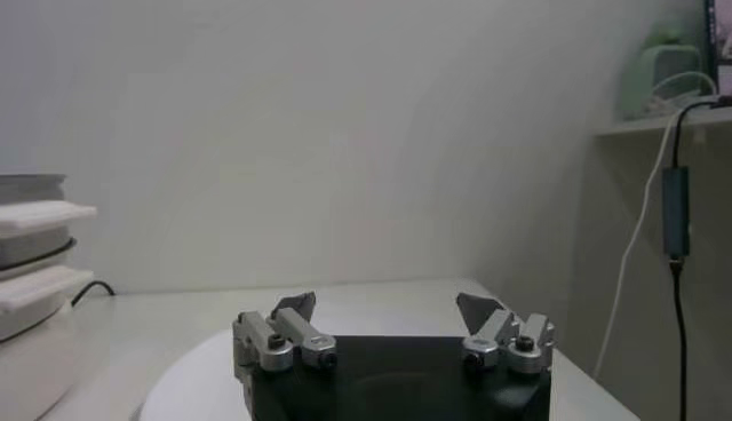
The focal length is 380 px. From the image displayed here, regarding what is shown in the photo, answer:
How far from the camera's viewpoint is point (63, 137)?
2.092ft

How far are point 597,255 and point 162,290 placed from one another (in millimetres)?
841

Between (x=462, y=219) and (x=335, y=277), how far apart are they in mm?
263

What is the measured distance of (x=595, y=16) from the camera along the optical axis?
68.6 cm

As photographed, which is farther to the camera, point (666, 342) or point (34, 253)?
point (666, 342)

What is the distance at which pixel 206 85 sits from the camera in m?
0.638

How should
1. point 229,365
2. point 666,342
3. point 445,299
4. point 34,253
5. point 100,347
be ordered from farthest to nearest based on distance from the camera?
point 666,342 → point 445,299 → point 100,347 → point 229,365 → point 34,253

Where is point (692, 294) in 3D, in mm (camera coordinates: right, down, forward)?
(643, 159, 750)

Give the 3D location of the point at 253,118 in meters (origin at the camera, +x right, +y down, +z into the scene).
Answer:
(-0.202, -0.167, 0.653)

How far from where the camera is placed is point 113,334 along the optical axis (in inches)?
20.07

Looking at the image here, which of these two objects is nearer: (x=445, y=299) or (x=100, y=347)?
(x=100, y=347)

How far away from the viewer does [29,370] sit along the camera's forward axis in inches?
12.66

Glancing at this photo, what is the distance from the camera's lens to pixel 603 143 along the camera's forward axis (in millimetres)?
726

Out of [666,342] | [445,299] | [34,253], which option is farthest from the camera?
[666,342]

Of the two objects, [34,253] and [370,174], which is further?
[370,174]

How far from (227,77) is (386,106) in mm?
276

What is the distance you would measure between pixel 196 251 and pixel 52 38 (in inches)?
16.14

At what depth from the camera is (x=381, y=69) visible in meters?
0.662

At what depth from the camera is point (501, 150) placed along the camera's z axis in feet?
2.319

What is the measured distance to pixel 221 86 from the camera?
641 millimetres

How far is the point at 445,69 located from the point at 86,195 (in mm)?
667

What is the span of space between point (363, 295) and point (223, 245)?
268mm

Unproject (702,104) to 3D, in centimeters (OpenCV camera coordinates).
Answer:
(46.6, -15.4, 52.7)
